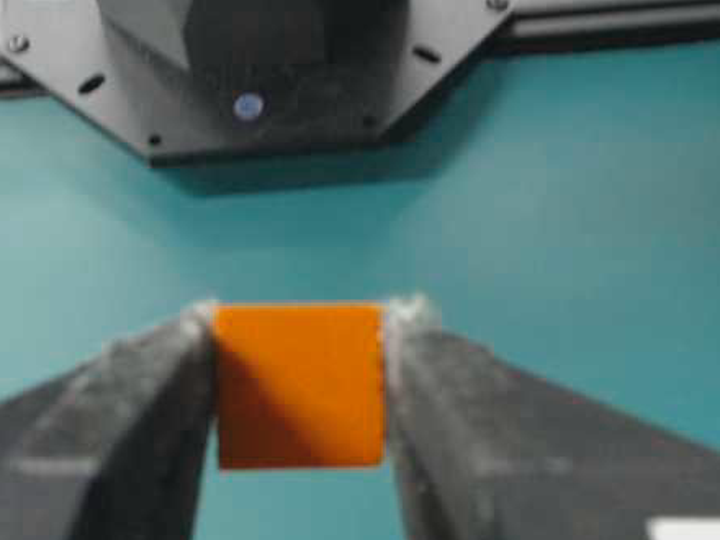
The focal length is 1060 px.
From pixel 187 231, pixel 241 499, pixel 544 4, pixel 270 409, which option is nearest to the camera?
pixel 270 409

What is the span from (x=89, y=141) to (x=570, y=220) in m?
0.192

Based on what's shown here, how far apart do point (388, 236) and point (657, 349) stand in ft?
0.335

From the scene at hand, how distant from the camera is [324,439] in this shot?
6.12 inches

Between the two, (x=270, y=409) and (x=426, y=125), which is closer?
(x=270, y=409)

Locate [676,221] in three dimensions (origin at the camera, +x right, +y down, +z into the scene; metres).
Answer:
(0.115, -0.018, 0.394)

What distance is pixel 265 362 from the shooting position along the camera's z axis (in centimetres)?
15.4

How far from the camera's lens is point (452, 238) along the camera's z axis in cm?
39.3

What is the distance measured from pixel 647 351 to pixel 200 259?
0.527ft

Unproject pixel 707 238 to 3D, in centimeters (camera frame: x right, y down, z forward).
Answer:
(12.5, -1.1, 39.0)

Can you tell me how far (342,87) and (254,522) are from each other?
17.0 centimetres

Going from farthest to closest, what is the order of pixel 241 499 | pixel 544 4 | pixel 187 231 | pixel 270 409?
pixel 544 4 → pixel 187 231 → pixel 241 499 → pixel 270 409

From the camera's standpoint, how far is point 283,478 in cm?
33.9

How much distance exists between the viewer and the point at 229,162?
41.6cm

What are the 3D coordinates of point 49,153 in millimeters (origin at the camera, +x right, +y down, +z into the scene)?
(-125, -47, 424)

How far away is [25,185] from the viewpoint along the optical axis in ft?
1.357

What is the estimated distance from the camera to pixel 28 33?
430 mm

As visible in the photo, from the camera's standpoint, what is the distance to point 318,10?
0.398m

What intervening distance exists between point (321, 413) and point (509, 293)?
23.0 cm

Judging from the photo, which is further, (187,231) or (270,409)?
(187,231)

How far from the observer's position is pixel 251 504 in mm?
334

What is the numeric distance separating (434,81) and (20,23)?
172 mm
